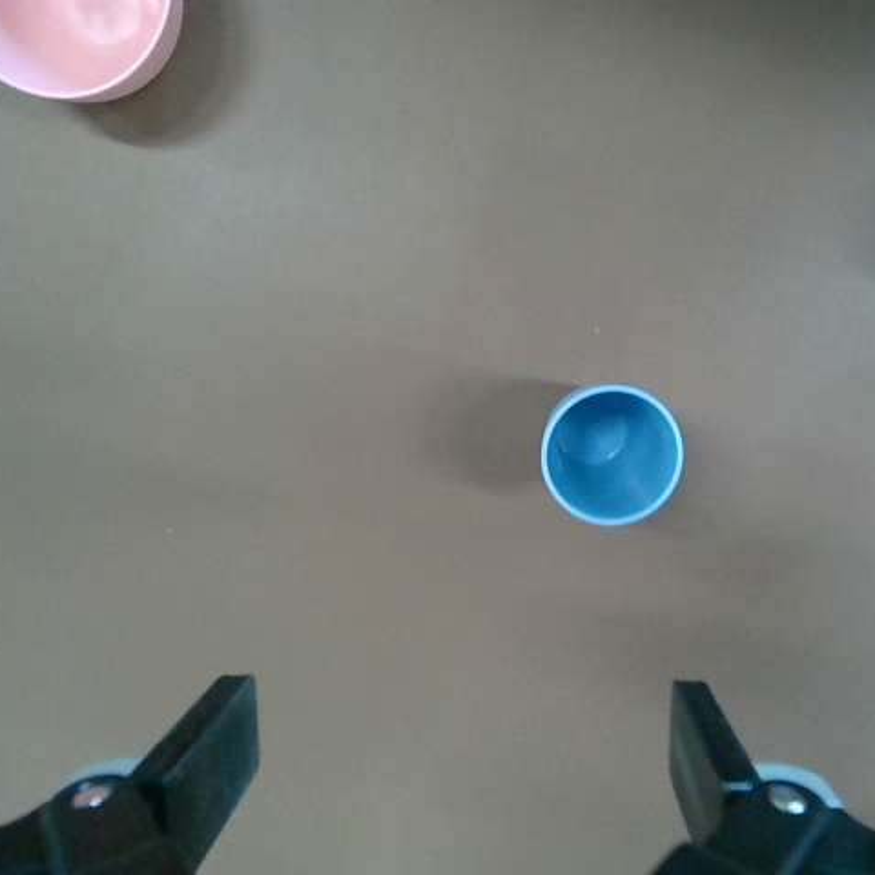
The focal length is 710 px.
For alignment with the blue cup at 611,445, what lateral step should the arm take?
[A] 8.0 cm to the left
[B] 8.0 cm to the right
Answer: B
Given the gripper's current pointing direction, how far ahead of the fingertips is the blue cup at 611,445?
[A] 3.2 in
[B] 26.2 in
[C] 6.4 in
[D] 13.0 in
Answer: D
